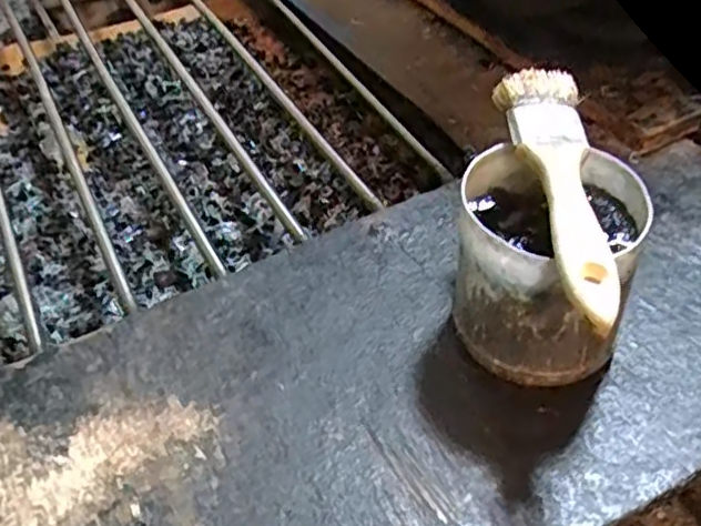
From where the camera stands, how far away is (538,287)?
31.8 centimetres

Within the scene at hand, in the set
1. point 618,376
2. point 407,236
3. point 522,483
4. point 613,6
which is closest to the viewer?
point 522,483

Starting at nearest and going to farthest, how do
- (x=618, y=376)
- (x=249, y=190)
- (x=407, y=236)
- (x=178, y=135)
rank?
(x=618, y=376) → (x=407, y=236) → (x=249, y=190) → (x=178, y=135)

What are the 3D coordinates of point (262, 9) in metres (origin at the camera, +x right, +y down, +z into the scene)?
(-0.118, -0.340, 0.961)

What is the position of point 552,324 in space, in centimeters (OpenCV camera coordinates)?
(9.4, 2.9, 33.4)

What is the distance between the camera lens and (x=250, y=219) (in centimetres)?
62.6

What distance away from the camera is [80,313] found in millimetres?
570

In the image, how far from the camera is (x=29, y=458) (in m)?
0.367

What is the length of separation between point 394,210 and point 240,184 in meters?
0.213

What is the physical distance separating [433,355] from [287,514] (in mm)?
117

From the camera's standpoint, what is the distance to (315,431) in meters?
0.365

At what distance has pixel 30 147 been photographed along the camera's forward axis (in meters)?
0.753

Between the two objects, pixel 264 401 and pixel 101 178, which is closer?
pixel 264 401

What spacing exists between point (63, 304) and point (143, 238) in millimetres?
85

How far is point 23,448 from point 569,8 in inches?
18.24

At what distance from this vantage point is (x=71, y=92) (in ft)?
2.672

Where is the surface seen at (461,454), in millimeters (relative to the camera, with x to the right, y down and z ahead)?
(55, 94, 352)

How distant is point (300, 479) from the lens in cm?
34.6

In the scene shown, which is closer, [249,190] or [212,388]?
[212,388]

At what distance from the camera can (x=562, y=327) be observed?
335 mm

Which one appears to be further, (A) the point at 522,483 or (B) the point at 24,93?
(B) the point at 24,93

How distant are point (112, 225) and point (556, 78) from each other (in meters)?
0.407

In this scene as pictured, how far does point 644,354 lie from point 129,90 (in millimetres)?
638
